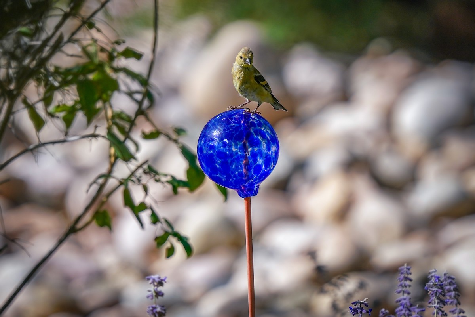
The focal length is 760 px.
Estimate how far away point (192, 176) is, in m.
1.270
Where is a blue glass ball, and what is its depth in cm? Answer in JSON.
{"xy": [238, 150], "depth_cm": 113.1}
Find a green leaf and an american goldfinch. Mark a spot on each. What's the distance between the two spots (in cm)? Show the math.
Green leaf: pixel (88, 98), depth ≈ 116.5 cm
American goldfinch: pixel (251, 81), depth ≈ 128.1 cm
Offset in the image plane ≈ 25.6 cm
Depth offset = 128.1 − 116.5 = 11.6 cm
Straight-line distance = √(offset in the image plane² + depth offset²) = √(25.6² + 11.6²) = 28.1 cm
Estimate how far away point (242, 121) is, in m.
1.150
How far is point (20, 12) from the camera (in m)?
1.177
